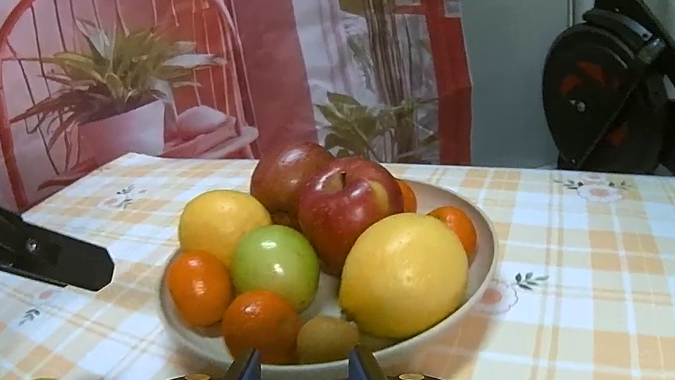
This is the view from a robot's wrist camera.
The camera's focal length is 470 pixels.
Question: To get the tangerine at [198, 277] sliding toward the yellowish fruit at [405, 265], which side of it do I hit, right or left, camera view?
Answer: Left.

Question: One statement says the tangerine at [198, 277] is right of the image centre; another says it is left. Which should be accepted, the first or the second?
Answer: The second.

